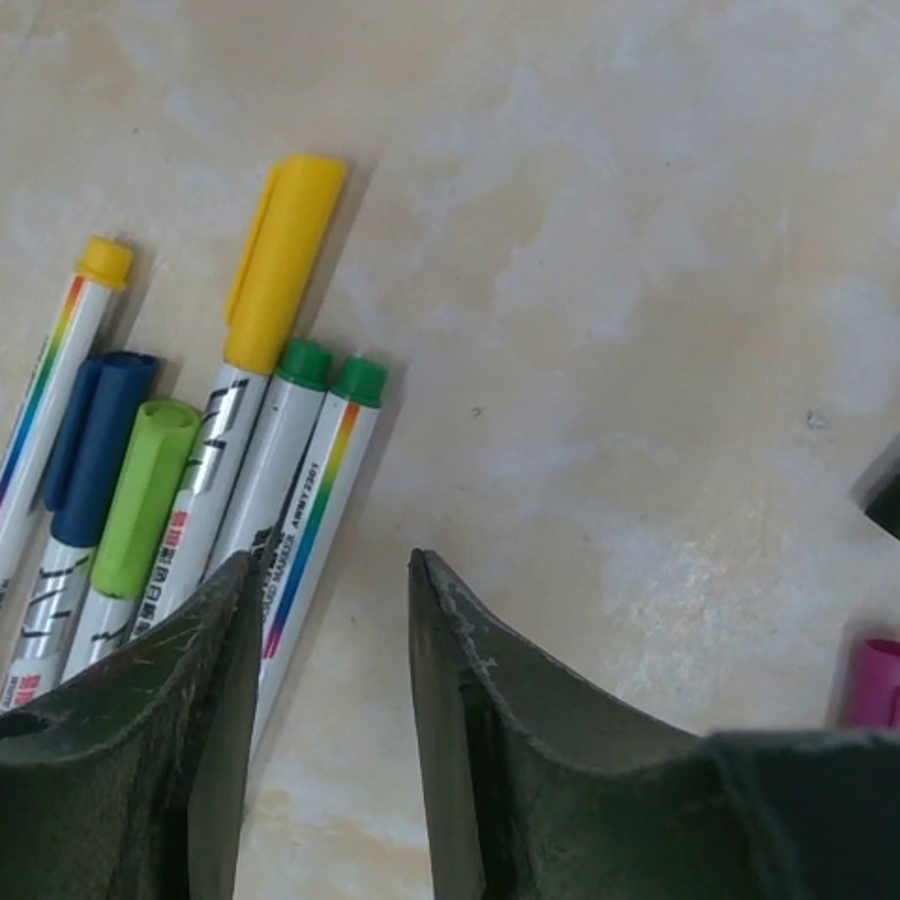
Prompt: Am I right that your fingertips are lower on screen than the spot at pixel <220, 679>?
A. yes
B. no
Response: B.

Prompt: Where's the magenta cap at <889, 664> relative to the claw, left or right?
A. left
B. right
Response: B.

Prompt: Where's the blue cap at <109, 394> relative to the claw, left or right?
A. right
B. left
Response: B.

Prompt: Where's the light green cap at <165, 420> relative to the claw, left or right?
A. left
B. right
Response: A.

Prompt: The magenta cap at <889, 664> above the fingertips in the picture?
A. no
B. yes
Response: A.

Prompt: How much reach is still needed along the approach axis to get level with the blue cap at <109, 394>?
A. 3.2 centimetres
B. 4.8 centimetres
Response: A.

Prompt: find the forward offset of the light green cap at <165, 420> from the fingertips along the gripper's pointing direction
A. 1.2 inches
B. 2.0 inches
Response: A.

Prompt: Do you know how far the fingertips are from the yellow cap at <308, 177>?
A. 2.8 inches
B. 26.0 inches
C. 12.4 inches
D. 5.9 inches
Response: A.

